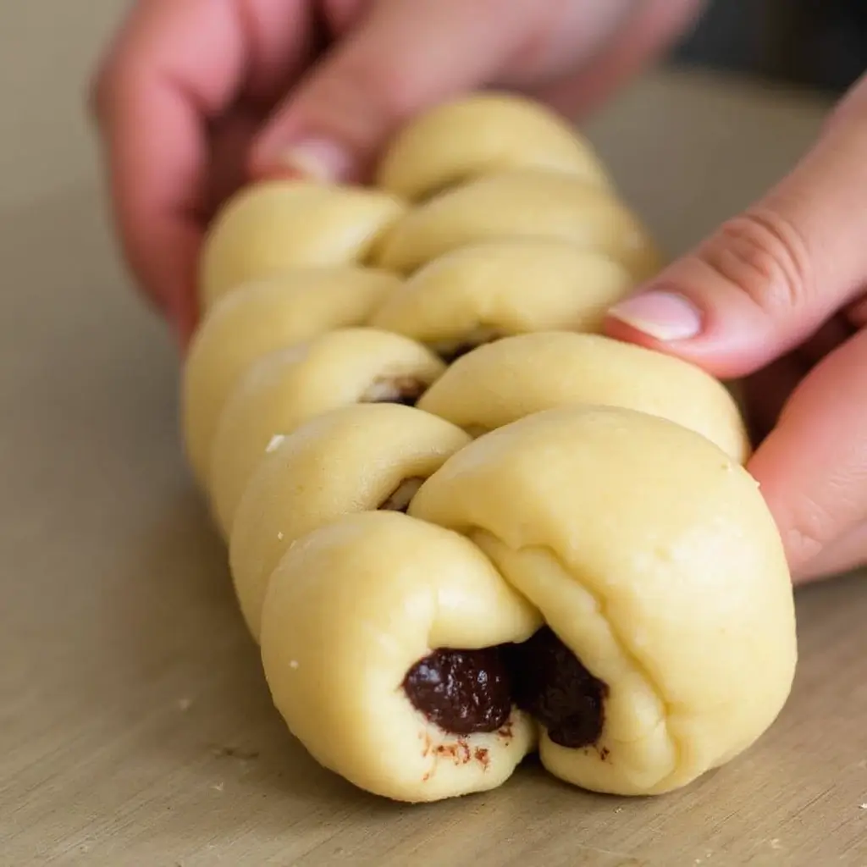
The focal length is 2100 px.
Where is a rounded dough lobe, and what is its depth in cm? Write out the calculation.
Location: (637, 582)
Edge pixels: (527, 418), (743, 748)
Size in the image = sqrt((743 - 527)^2 + (748 - 418)^2) = 394 px
Actual size: about 6.3 cm
Distance = focal length * actual size / size in the image = 2100 * 6.3 / 394 = 33.6 cm
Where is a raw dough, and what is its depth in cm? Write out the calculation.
Location: (500, 526)
Edge pixels: (339, 187), (636, 791)
Size in the image = sqrt((636 - 339)^2 + (791 - 187)^2) = 673 px
Actual size: about 11.1 cm
Distance = focal length * actual size / size in the image = 2100 * 11.1 / 673 = 34.6 cm
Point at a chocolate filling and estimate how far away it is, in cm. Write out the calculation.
Location: (507, 685)
Edge pixels: (403, 682), (604, 697)
Size in the image = sqrt((604 - 403)^2 + (697 - 682)^2) = 202 px
Actual size: about 3.3 cm
Distance = focal length * actual size / size in the image = 2100 * 3.3 / 202 = 34.3 cm
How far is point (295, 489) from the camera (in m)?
0.359
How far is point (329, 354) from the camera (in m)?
0.388
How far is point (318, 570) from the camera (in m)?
0.335
